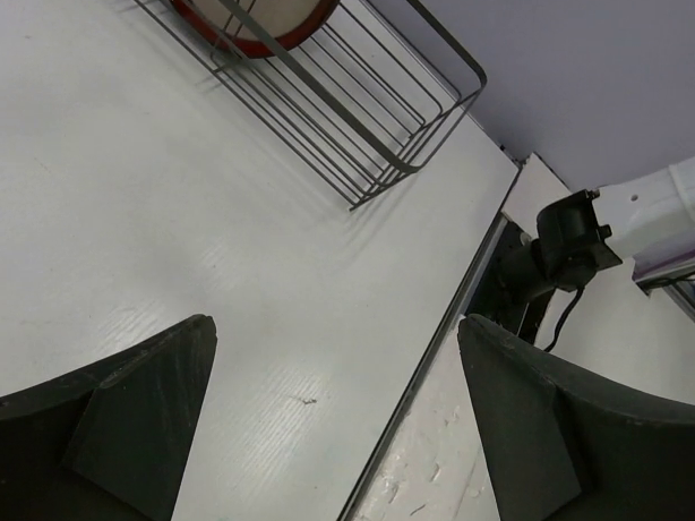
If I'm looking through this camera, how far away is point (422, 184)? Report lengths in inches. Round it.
That's 22 inches.
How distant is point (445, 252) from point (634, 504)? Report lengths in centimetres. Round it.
roughly 48 centimetres
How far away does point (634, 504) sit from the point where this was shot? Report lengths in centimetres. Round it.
The depth is 6 centimetres.
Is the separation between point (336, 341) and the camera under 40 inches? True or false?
true
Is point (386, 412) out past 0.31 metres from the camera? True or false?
true
